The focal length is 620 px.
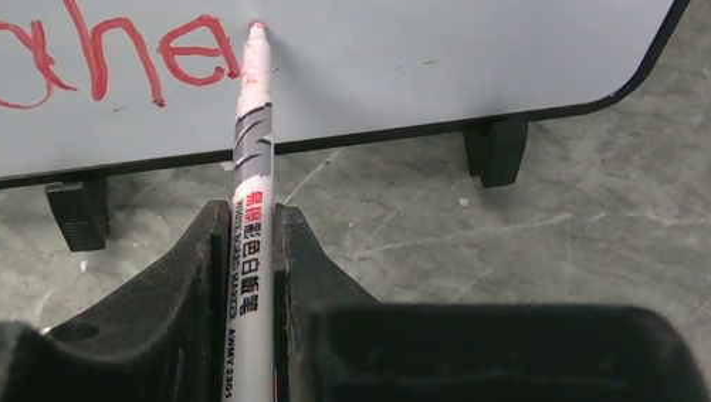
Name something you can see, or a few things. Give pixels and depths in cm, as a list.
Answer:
- white marker [250, 164]: 14.7 cm

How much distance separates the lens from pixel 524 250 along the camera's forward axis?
265 mm

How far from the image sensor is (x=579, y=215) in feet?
0.890

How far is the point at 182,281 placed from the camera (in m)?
0.099

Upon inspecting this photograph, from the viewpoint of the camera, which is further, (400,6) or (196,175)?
(196,175)

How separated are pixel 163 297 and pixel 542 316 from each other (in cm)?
6.8

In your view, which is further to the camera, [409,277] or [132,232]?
[409,277]

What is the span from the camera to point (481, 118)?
22.8cm

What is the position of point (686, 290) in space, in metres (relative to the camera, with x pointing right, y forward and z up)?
(0.137, 0.278, -0.036)

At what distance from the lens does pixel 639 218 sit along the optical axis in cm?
27.7

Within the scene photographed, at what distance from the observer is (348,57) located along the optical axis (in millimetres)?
191

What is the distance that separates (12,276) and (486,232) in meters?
0.188

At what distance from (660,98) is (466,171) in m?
0.096

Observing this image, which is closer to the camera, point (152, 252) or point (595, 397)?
point (595, 397)

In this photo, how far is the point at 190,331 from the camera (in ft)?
0.285

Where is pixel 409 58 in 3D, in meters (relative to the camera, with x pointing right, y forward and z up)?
(0.017, 0.198, 0.046)

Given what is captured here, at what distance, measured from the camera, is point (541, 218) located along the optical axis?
268 millimetres

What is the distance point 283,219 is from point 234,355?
0.035 m
